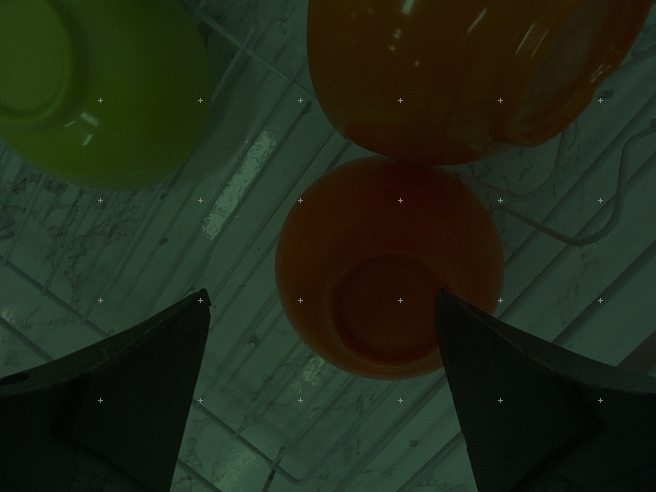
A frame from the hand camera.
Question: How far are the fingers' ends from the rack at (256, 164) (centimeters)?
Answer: Close to 12 centimetres.

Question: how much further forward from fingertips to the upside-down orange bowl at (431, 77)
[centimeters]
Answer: About 2 centimetres along the axis.

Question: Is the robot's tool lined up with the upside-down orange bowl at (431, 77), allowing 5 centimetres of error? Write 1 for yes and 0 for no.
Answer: 0

